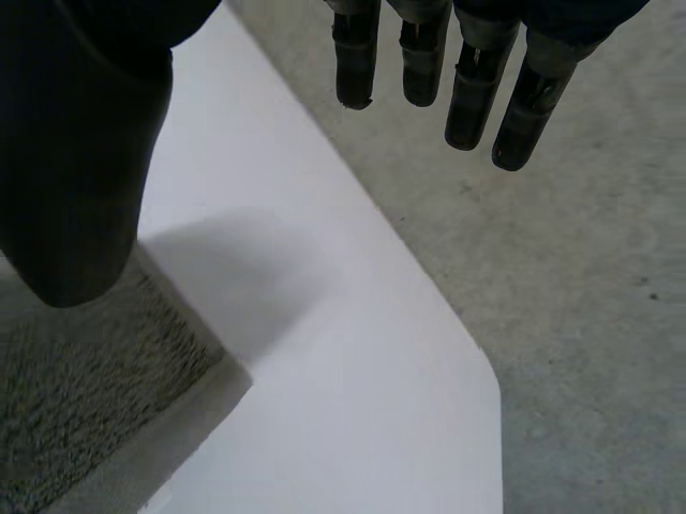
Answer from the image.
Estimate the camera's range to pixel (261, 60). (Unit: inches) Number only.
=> 21.3
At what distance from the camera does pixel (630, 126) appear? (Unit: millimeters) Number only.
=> 450
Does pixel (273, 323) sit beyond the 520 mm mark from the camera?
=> no
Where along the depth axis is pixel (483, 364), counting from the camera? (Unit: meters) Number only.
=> 0.553
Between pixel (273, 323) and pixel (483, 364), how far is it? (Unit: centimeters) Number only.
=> 38.0
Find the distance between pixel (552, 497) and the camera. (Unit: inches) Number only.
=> 24.1
